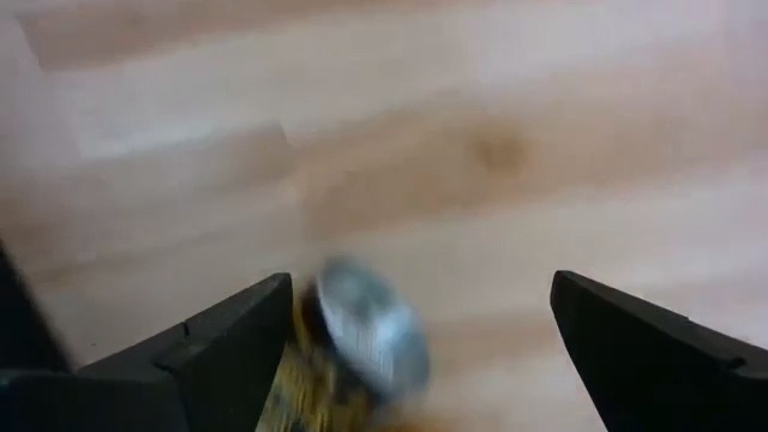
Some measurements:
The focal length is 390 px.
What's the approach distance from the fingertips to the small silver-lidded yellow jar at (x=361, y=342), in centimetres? 1.6 cm
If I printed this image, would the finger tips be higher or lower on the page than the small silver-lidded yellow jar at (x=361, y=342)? Higher
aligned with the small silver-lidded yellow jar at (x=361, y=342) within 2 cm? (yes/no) No
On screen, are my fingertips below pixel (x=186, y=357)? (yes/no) No
